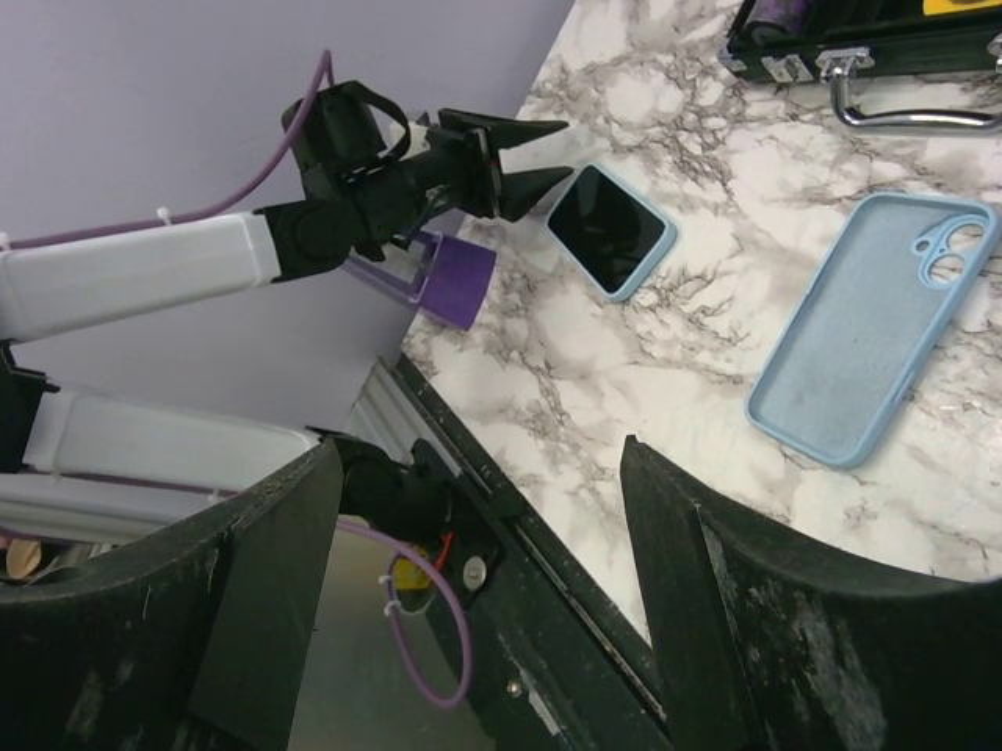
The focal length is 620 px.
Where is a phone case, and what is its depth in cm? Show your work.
Position in the image: (874, 312)
Opposite edges: (793, 448), (941, 200)
Size in the image = sqrt((941 - 793)**2 + (448 - 200)**2) = 289 px
Real size ~ 15.1 cm
Depth = focal length * real size / size in the image = 620 * 15.1 / 289 = 32.4 cm
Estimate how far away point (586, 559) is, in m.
0.444
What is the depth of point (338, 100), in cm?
47.0
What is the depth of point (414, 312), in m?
0.814
